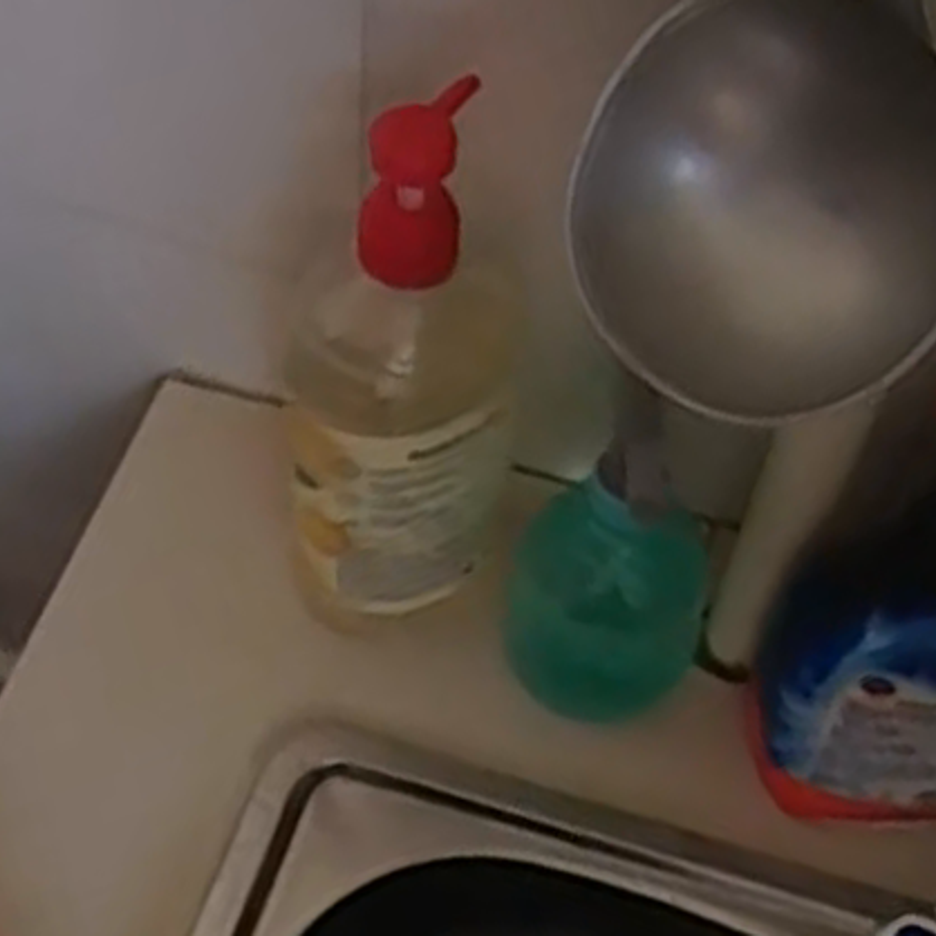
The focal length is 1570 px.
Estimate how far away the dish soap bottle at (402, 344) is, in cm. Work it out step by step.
Edge pixels: (402, 104), (402, 614)
Actual size ≈ 19.7 cm
Size in pixels = 614 - 104 = 510 px
Distance from the camera = focal length * actual size / size in pixels = 1570 * 19.7 / 510 = 60.6 cm
